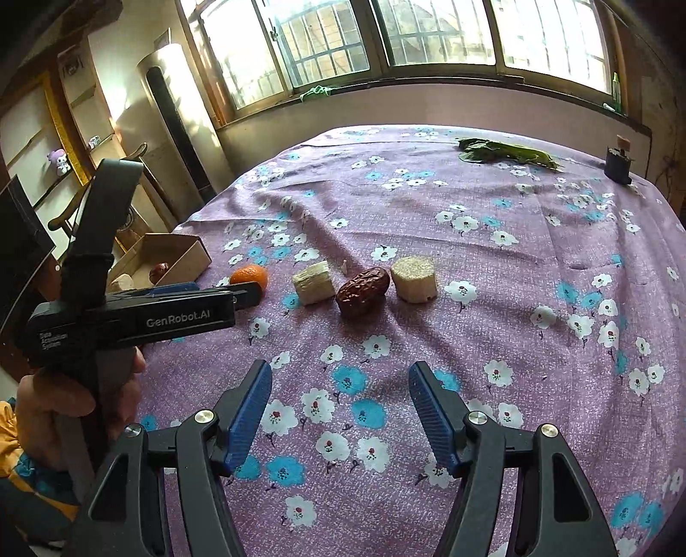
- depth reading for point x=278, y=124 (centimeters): 143.1
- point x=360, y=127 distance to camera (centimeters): 61.7
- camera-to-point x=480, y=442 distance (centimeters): 6.1
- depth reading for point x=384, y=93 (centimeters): 99.4
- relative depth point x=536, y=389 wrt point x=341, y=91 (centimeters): -95.6
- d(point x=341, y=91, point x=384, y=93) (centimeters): 23.9
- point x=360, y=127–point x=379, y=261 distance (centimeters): 57.9
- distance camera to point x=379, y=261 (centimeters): 23.4
